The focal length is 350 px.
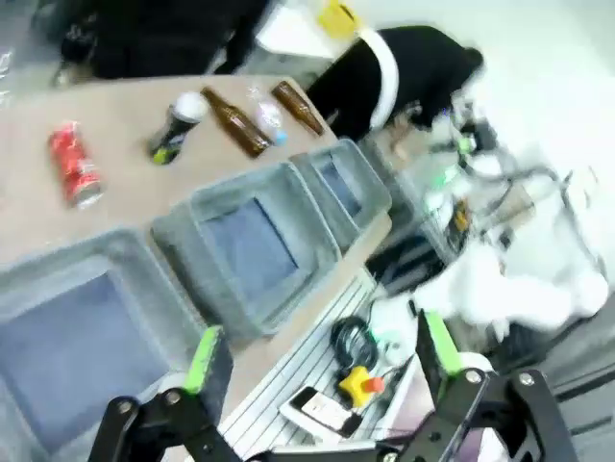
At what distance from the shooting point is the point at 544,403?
0.232 ft

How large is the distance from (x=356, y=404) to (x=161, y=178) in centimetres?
65.4

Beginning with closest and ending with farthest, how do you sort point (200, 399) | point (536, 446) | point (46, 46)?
point (536, 446) < point (200, 399) < point (46, 46)

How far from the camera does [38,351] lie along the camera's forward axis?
29.6 centimetres

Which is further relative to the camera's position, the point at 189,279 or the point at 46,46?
the point at 46,46

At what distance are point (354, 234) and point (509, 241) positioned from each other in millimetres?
2494

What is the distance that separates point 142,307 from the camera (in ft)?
1.378

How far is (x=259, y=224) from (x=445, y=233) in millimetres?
1525

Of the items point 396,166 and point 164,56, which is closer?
point 164,56

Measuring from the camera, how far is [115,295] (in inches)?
15.86

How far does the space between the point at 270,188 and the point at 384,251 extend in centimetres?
165.8

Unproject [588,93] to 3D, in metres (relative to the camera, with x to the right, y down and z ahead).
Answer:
(2.383, -1.206, 2.080)

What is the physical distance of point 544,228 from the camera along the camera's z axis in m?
2.662

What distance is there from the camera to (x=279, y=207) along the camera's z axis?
68.4cm

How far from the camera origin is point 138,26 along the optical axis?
639mm

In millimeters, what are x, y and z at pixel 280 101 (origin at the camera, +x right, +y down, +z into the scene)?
(-79, -387, 953)

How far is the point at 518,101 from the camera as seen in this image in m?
2.410

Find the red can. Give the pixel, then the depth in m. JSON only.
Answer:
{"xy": [74, 164], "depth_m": 0.397}
